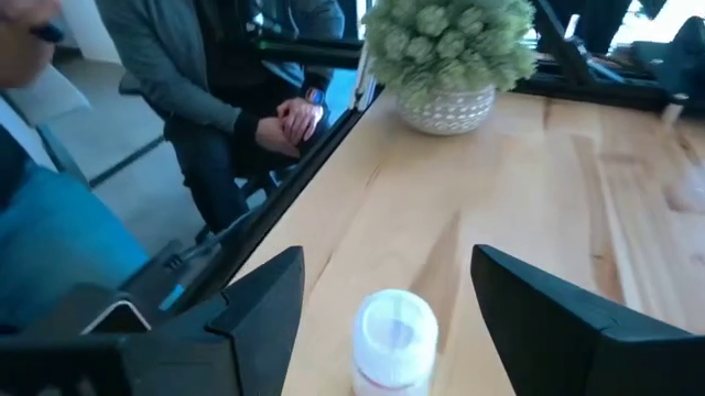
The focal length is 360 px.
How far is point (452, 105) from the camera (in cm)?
30.9
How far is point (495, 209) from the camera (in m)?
0.271
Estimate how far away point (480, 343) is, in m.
0.189
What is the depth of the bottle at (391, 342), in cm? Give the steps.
Real size ≈ 3.0 cm
Opposite edges: (354, 342), (436, 342)
Apparent size = 436 - 354 = 82 px
Depth = focal length × real size / apparent size = 360 × 3.0 / 82 = 13.2 cm
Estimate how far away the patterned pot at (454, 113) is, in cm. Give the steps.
Real size ≈ 8.3 cm
Opposite edges: (401, 116), (491, 108)
Apparent size = √((491 - 401)² + (116 - 108)²) = 90 px
Depth = focal length × real size / apparent size = 360 × 8.3 / 90 = 33.2 cm
